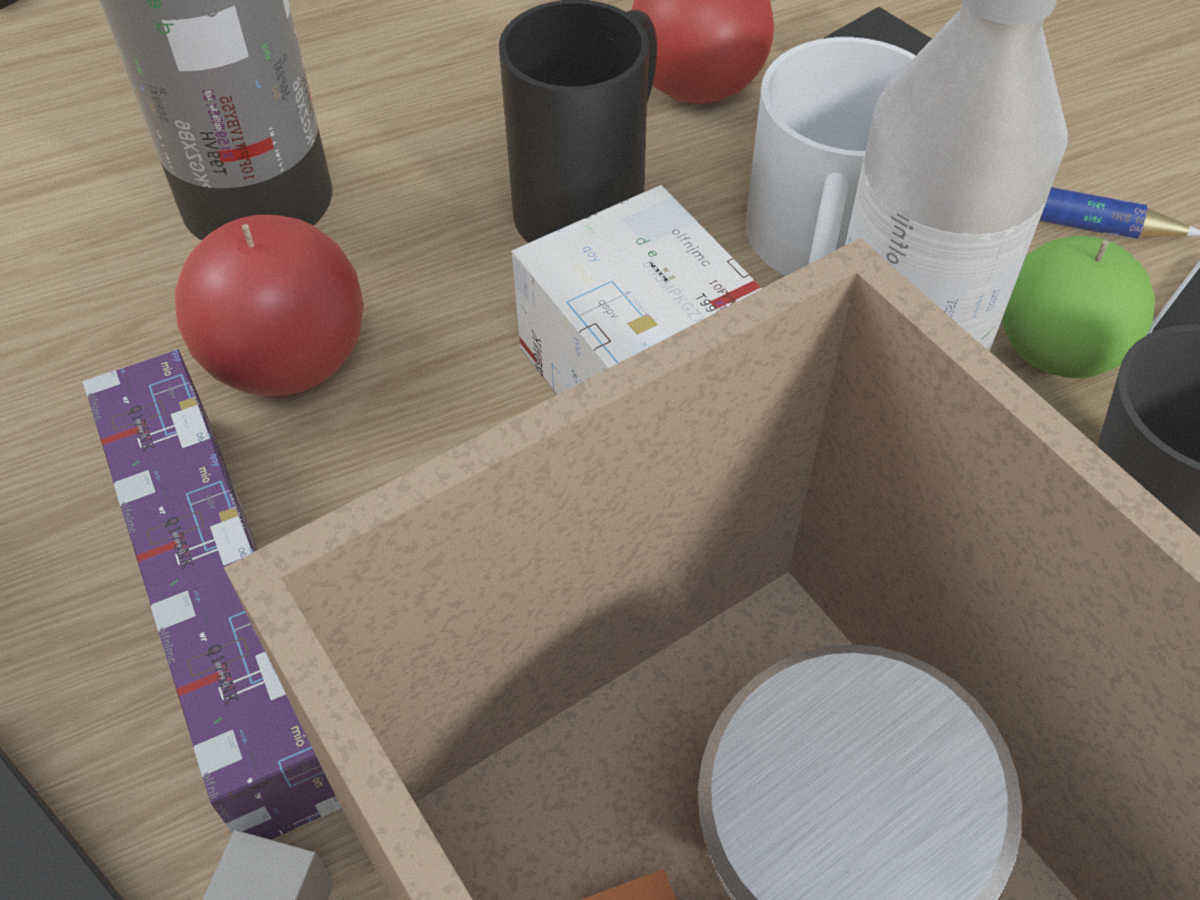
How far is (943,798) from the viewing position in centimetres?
32.2

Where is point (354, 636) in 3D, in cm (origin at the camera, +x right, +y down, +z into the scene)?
(-6.6, 5.0, 33.2)

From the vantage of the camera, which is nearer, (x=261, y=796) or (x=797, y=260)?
(x=261, y=796)

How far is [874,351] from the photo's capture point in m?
0.36

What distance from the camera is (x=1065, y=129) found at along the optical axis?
0.42m

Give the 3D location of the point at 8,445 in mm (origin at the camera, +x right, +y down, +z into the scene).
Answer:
(-254, -2, 530)

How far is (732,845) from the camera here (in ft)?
1.07

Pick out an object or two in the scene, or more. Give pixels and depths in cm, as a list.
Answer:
- mug (578,127): 53.0 cm

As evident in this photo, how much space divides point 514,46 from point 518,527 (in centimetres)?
29.0

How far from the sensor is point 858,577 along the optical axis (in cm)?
43.8

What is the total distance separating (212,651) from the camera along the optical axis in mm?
418

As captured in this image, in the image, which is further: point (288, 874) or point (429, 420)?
point (429, 420)

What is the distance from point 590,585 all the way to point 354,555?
4.20 inches

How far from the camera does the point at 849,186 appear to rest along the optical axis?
531 millimetres

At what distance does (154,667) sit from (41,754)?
0.158 feet

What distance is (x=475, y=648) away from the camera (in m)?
0.38

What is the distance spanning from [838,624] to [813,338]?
14.8cm

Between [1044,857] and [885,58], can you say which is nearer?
[1044,857]
